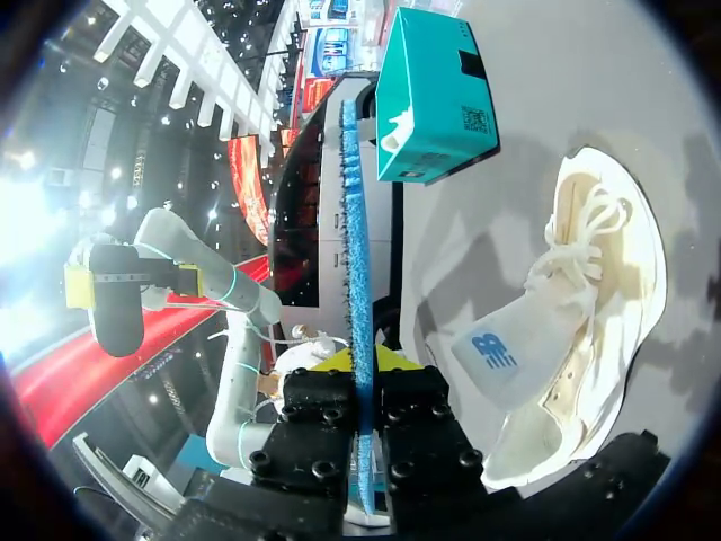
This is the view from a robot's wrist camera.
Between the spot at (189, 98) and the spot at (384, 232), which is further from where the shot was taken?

The spot at (189, 98).

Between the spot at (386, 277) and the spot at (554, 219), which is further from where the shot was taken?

The spot at (386, 277).

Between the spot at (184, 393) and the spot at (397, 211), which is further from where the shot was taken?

The spot at (184, 393).

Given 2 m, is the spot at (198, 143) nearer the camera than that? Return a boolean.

False

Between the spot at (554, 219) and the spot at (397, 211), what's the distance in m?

About 2.57 m.

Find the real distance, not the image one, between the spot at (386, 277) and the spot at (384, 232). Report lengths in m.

About 0.51 m.

